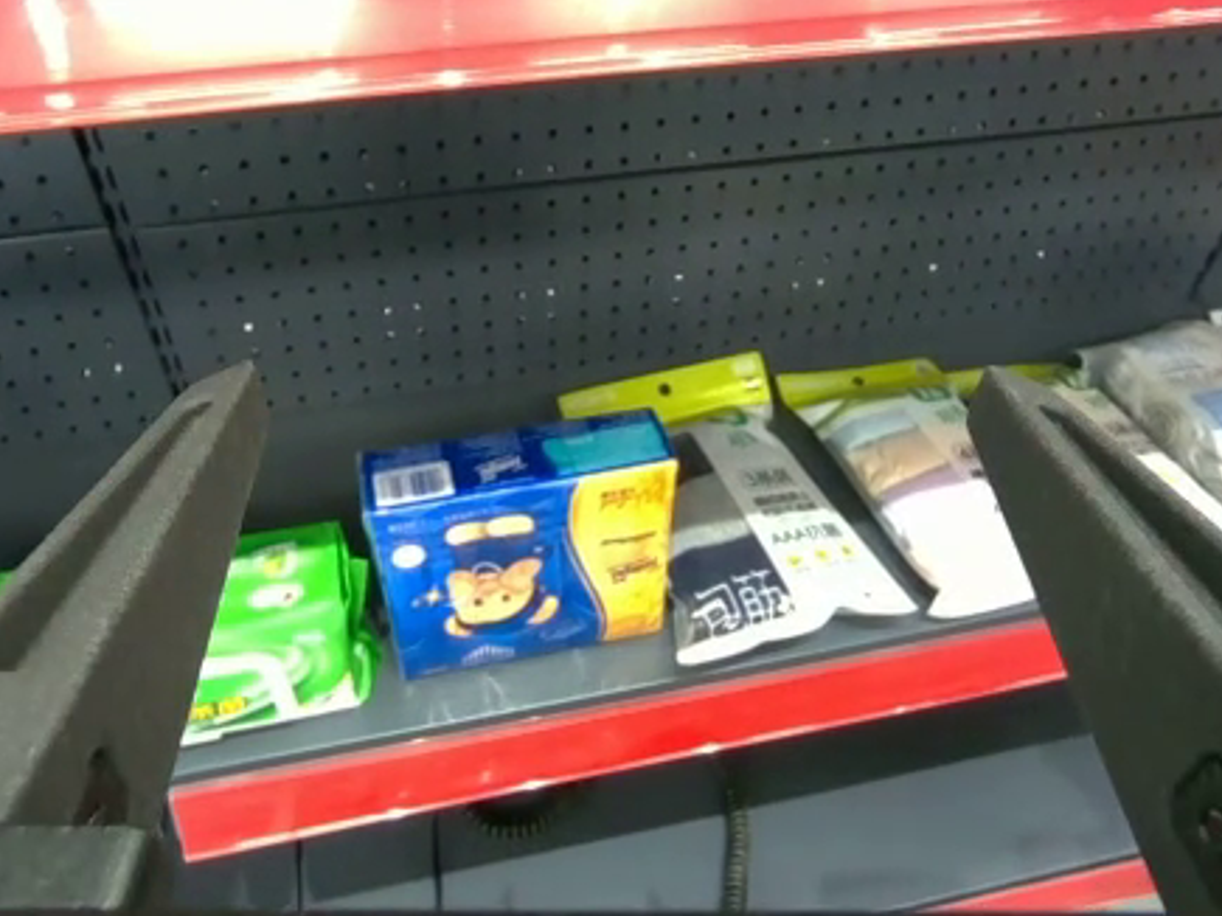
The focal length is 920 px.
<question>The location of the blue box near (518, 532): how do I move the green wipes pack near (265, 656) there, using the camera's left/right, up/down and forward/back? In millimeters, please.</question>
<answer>128 mm to the right, 61 mm up and 12 mm forward</answer>
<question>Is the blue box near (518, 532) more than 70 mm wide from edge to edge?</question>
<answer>Yes</answer>
